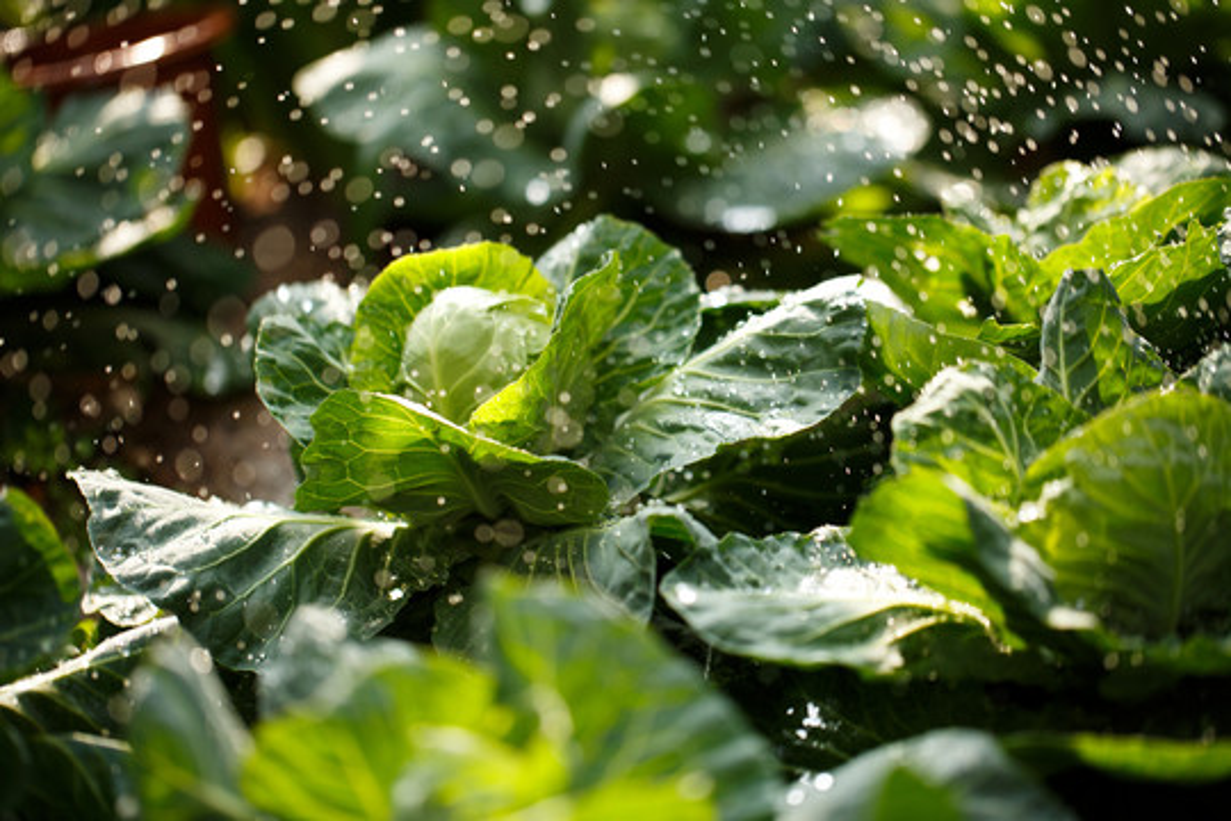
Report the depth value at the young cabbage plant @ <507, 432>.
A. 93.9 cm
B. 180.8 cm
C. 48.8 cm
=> A
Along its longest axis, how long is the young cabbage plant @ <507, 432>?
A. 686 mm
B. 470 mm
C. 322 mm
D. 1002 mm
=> B
